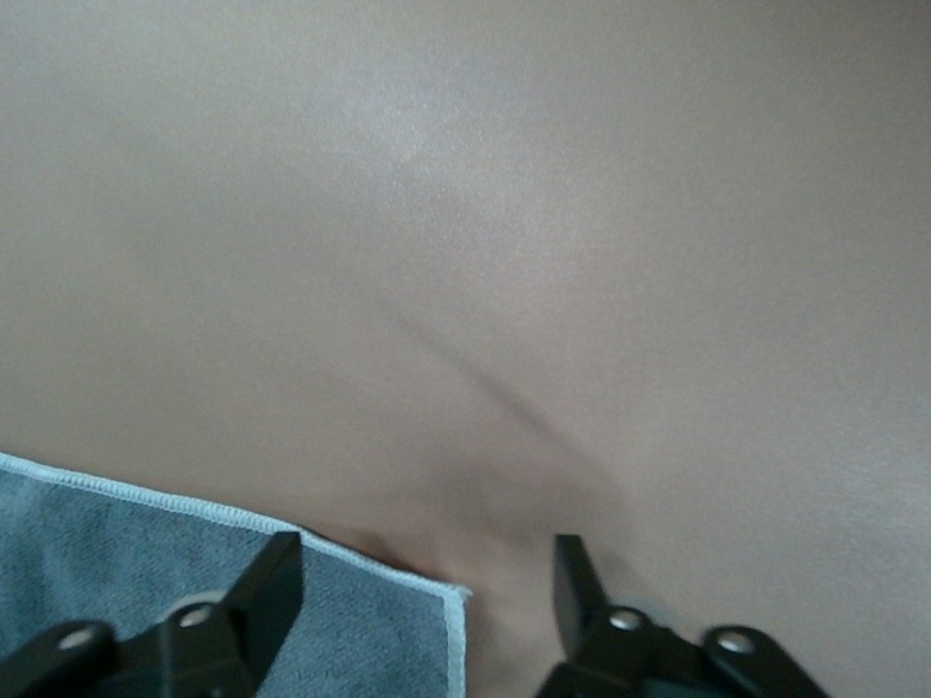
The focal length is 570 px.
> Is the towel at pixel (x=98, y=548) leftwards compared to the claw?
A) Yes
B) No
A)
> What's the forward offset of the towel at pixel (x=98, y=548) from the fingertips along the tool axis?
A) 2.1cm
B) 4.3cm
B)
